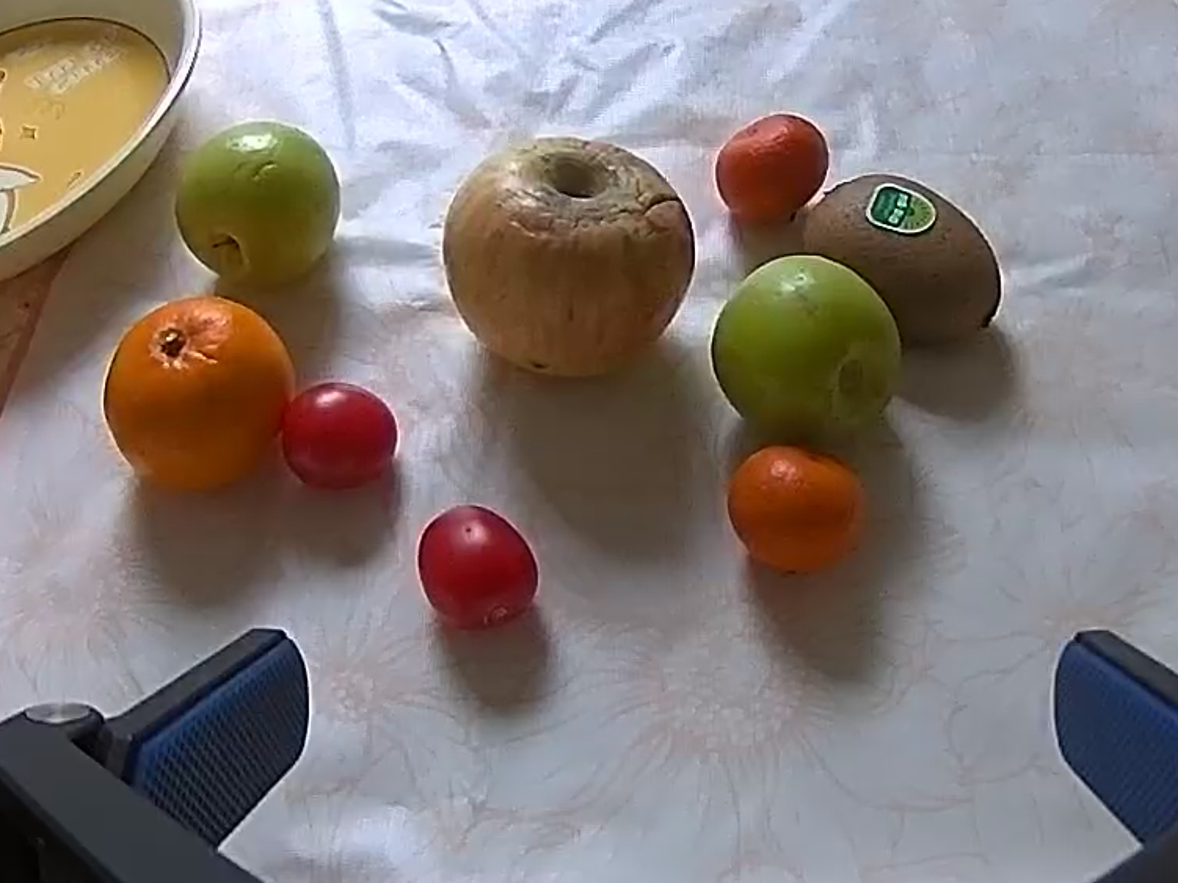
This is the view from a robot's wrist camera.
### Would a ruler show the red fruit at (479, 565) as wider than 5 cm?
no

### Any idea how far the red fruit at (479, 565) is from the kiwi at (896, 232)? (in centimeters) Digits only.
16.0

